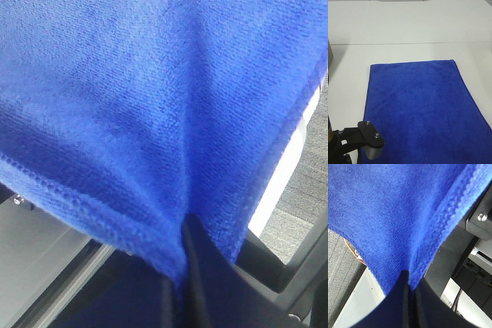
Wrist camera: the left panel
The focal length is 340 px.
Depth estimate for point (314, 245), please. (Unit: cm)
18.7 cm
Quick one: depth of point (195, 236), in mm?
100 mm
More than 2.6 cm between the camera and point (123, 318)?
Yes
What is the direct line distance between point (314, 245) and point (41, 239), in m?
0.292 m
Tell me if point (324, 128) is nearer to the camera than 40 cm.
No
